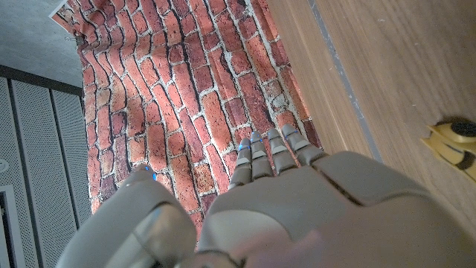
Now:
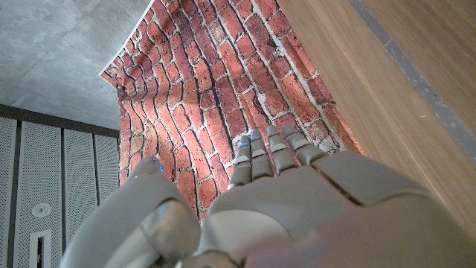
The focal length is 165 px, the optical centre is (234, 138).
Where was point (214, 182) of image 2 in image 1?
[183, 134]
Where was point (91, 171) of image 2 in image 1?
[52, 129]
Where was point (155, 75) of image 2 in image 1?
[119, 24]
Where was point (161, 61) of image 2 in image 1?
[125, 8]
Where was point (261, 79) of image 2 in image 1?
[229, 37]
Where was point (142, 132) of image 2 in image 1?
[108, 86]
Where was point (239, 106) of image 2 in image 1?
[207, 63]
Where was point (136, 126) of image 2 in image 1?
[101, 79]
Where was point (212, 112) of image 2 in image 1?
[180, 67]
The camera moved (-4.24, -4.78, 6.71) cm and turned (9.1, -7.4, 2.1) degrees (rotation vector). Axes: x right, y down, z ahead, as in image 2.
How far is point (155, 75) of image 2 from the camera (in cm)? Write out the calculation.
Match in image 1: (119, 24)
Lens distortion: small, but non-square pixels can throw off triangulation
Depth by eye ≈ 85.4 cm
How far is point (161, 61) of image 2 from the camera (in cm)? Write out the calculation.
Match in image 1: (125, 8)
Lens distortion: small, but non-square pixels can throw off triangulation
Depth by eye ≈ 84.2 cm
